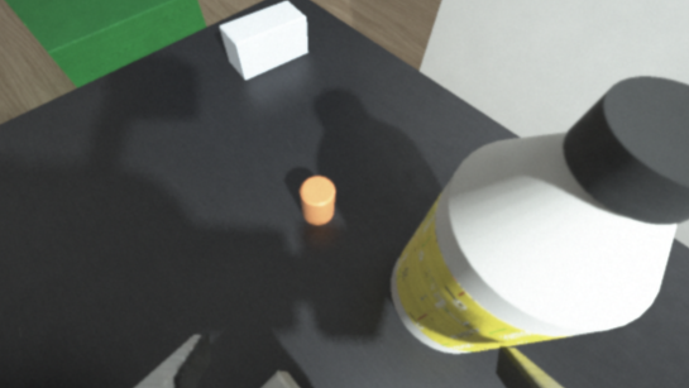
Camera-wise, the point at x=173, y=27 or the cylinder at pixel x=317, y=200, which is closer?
Weighing the point at x=173, y=27 against the cylinder at pixel x=317, y=200 for camera distance, the nearer is the cylinder at pixel x=317, y=200.
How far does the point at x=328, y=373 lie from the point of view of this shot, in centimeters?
Along the camera's viewing axis, the point at x=328, y=373 is 16.3 centimeters out.
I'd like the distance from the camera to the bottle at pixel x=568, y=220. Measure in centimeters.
Measured from the camera, the bottle at pixel x=568, y=220 is 7.7 centimeters away.
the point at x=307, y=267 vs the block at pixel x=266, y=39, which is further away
Given the point at x=307, y=267 and the block at pixel x=266, y=39, the farther one from the lens is the block at pixel x=266, y=39.
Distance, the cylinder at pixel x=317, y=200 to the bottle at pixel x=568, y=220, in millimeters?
Measured in 3D, the distance from the cylinder at pixel x=317, y=200 to the bottle at pixel x=568, y=220 is 122 millimeters.
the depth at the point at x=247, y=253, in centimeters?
Looking through the camera, the point at x=247, y=253 is about 19.0 centimeters away.
